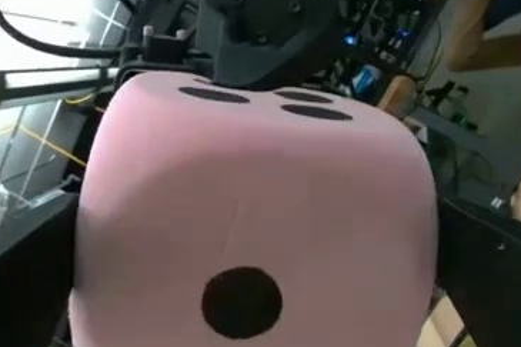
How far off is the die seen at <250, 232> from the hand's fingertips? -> 1.9 centimetres from the fingertips.
